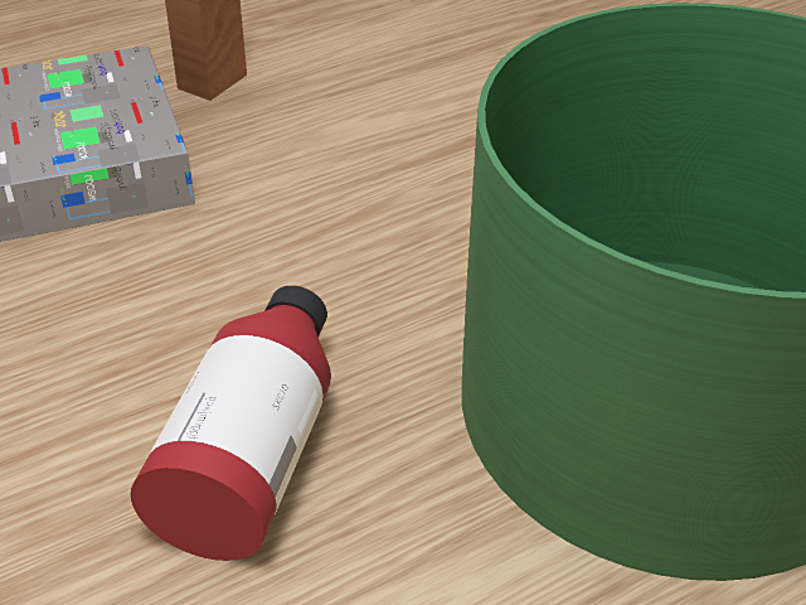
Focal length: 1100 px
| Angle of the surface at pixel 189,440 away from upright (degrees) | 78 |
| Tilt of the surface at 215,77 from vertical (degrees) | 0 |
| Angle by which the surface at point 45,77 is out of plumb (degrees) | 90 |
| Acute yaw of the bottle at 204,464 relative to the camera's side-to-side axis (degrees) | 76 |
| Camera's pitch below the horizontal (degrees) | 42 |
